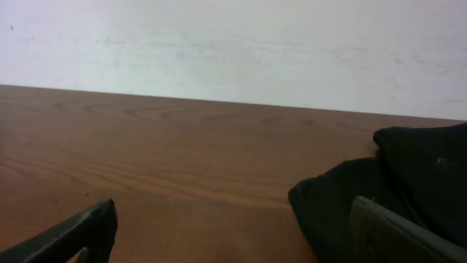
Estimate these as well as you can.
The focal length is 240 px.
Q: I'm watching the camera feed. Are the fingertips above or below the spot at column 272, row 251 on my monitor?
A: above
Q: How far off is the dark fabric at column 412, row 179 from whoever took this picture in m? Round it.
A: roughly 0.33 meters
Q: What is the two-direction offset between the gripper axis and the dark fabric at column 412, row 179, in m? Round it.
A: 0.25 meters right; 0.13 meters down
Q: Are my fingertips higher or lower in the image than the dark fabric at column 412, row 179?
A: lower
